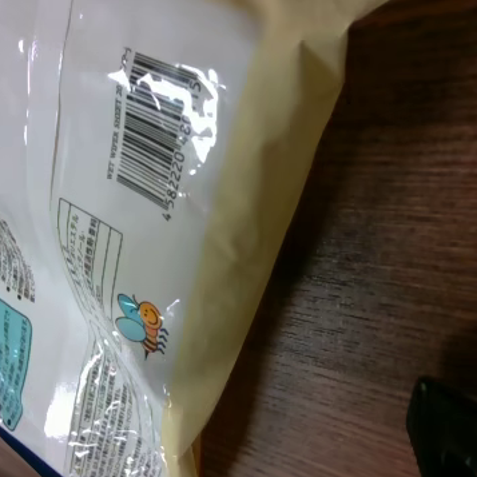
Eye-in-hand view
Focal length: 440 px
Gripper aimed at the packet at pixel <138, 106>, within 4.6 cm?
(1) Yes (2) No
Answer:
2
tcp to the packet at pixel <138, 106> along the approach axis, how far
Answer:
1.1 cm
